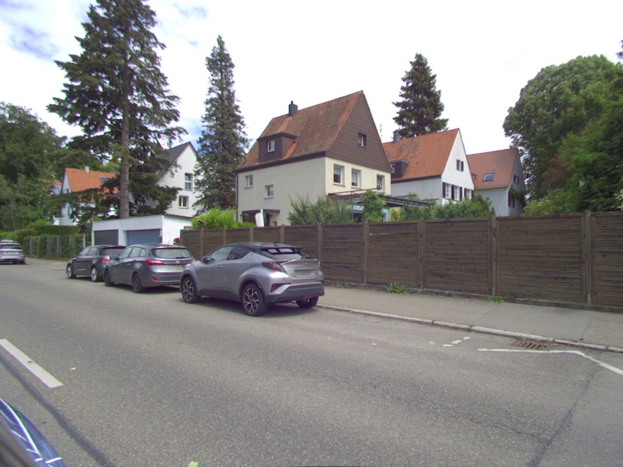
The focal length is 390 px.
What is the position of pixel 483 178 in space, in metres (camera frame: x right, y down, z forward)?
(20.58, -6.37, 45.39)

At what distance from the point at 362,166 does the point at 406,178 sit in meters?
10.3

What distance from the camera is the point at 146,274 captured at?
11.7 meters

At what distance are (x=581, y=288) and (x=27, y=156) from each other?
276 feet

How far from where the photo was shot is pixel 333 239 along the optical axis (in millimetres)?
12419

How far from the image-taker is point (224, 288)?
8748 millimetres

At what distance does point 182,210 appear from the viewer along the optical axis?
1673 inches

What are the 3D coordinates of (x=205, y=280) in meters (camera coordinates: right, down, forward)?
(-2.54, 1.10, 9.44)

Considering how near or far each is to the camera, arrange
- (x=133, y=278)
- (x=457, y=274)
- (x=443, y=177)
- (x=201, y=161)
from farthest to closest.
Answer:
(x=201, y=161) > (x=443, y=177) > (x=133, y=278) > (x=457, y=274)

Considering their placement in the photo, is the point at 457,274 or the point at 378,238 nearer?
the point at 457,274

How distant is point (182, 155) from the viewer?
4263 cm

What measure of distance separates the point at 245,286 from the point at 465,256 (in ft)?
17.4

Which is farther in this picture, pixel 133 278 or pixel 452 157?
pixel 452 157

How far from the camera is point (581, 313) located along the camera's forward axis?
7305mm

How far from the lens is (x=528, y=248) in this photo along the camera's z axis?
27.6ft

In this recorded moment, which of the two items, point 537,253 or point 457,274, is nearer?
point 537,253

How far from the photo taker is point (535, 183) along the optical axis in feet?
138

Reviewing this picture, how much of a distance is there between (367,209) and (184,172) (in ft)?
79.7

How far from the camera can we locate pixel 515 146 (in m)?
49.1

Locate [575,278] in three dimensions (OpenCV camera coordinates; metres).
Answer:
(5.45, 0.90, 7.77)

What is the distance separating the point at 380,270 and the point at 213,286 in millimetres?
4703

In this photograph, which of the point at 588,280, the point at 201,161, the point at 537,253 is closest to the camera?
the point at 588,280

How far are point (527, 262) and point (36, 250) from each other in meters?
45.9
